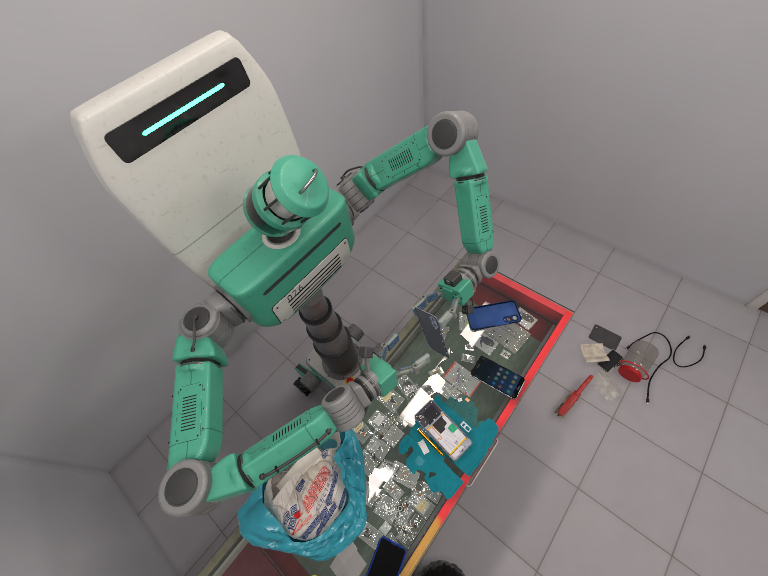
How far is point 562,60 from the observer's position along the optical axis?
6.003ft

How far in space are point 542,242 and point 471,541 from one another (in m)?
1.81

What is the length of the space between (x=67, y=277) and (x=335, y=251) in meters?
1.07

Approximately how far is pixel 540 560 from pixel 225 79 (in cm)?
208.5

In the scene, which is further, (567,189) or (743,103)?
(567,189)

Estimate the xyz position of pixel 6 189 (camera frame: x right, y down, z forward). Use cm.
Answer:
(-113.6, -29.6, 110.8)

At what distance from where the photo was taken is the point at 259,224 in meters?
0.82

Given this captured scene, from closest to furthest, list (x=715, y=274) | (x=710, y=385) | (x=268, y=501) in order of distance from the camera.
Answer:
(x=268, y=501), (x=710, y=385), (x=715, y=274)

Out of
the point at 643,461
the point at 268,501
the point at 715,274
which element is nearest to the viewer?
the point at 268,501

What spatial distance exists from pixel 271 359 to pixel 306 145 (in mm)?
1255

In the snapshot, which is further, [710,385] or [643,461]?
[710,385]

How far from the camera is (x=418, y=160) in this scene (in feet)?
3.10

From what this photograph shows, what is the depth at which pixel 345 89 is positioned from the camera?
6.419 feet

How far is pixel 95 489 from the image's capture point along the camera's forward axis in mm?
1778

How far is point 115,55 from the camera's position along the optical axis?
1152 millimetres

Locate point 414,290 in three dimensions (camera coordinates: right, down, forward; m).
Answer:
(0.199, 0.016, 2.400)

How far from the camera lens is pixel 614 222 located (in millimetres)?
2277

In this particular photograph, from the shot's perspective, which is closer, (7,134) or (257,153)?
(257,153)

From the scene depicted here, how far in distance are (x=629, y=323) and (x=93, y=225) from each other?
8.633ft

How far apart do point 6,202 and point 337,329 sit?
1.10 m

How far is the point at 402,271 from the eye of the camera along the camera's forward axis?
249.1 cm

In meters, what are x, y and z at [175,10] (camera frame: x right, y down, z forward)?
(-0.687, -0.915, 1.214)

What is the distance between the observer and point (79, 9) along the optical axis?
40.97 inches
